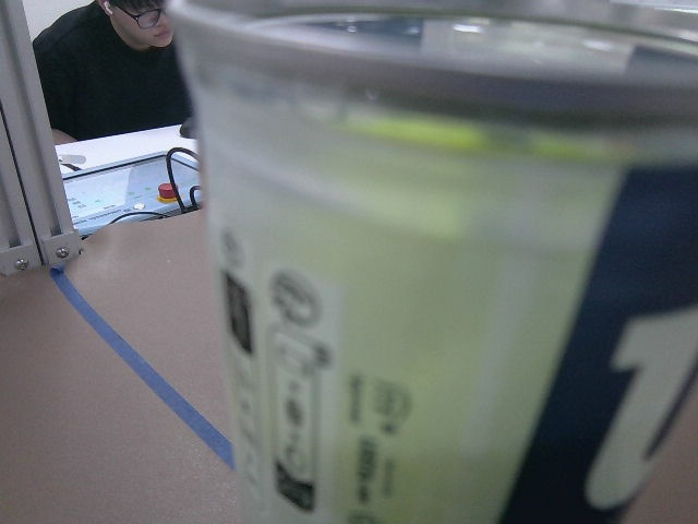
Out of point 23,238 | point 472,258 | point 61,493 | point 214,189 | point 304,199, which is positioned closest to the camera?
point 472,258

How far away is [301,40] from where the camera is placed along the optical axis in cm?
19.6

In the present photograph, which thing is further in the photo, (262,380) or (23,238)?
(23,238)

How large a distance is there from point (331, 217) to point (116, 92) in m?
1.263

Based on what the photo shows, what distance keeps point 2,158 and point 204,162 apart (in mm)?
250

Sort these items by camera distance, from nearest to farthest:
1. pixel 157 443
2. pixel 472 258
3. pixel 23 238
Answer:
pixel 472 258
pixel 157 443
pixel 23 238

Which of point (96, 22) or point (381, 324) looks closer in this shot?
point (381, 324)

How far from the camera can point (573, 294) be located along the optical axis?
0.557 ft

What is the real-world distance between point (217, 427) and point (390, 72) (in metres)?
0.223

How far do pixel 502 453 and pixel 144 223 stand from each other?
452 mm

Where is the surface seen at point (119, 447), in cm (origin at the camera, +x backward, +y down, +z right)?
(-28.3, 10.3, -12.9)

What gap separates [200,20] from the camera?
0.227 metres

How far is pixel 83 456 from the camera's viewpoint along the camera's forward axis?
276mm

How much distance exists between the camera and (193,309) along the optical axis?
1.314ft

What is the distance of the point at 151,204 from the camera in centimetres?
73.9

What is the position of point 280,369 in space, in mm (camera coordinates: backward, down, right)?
(-190, 40, -26)

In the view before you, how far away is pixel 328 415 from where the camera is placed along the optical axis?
0.179m

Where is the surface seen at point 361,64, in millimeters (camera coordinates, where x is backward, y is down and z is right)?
(-185, -73, 5)

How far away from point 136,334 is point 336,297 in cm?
24.9

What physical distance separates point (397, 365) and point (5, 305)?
0.360m

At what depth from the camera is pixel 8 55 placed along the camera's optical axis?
0.366m

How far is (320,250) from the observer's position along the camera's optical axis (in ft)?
0.586

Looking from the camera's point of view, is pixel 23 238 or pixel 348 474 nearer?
pixel 348 474
